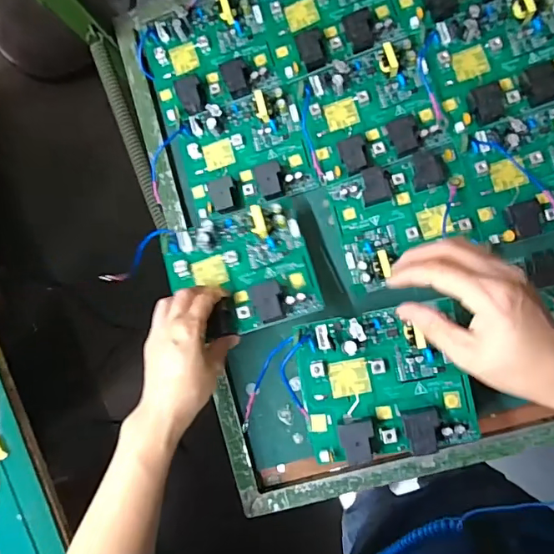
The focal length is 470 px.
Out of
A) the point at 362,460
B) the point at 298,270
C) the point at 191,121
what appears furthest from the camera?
the point at 191,121

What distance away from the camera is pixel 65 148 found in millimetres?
1357

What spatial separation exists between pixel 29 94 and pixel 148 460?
4.342 feet

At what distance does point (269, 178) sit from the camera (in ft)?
1.551

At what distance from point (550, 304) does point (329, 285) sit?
202 mm

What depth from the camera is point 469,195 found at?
45.1cm

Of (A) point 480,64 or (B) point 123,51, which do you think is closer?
(A) point 480,64

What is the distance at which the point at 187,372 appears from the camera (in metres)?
0.366

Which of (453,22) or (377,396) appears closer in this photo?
(377,396)

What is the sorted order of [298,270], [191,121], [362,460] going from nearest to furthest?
1. [362,460]
2. [298,270]
3. [191,121]

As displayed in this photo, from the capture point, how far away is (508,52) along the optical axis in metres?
0.453

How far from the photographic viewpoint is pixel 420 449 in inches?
14.07

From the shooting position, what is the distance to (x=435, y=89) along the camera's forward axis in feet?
1.517

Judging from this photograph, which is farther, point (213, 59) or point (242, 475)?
point (213, 59)

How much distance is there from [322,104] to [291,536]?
981 millimetres

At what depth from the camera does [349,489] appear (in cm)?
44.2

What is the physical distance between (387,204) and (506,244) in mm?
115

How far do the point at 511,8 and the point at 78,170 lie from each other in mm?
1211

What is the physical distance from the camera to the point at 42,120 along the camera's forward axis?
1.340m

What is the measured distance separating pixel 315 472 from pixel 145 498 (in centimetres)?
18.7

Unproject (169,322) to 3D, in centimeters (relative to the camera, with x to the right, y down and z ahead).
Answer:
(-8.8, 3.8, 39.0)

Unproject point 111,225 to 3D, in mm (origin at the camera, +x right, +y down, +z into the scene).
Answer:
(-479, -148, 1382)

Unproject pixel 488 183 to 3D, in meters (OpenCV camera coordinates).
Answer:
(0.200, -0.088, 0.449)
